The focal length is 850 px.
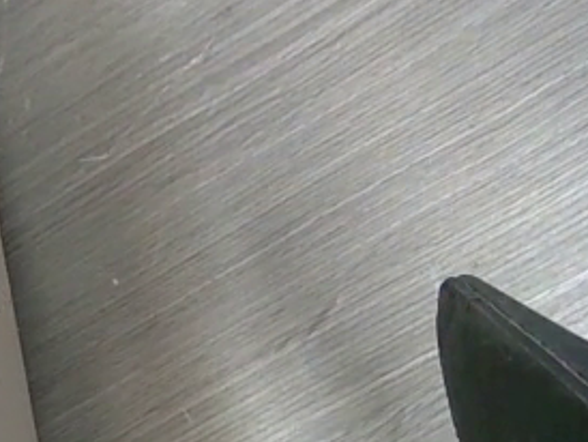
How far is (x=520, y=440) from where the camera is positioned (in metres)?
0.113

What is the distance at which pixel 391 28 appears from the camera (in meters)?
0.345

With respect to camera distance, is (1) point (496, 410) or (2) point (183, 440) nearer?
(1) point (496, 410)

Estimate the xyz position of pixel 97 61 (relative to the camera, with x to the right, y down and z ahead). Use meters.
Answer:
(-0.085, -0.069, 0.357)

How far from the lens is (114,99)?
35.5 centimetres

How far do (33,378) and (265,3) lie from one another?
0.612ft

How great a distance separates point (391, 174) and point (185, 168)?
0.085 meters

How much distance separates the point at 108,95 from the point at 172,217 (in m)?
0.060

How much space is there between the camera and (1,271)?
34.4cm

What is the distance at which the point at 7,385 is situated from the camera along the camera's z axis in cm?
32.1

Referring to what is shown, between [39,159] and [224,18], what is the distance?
10.0 cm

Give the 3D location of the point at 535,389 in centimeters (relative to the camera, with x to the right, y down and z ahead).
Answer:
(3.0, 2.1, 10.8)

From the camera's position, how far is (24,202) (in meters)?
0.357

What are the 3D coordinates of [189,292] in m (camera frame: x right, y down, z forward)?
(-0.043, 0.029, 0.348)

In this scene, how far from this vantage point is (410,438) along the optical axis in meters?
0.337

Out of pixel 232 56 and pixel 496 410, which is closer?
pixel 496 410

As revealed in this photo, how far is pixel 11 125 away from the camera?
0.359m

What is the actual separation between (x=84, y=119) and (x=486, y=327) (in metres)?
0.265

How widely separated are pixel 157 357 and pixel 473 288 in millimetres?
230

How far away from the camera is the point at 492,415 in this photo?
0.408 ft
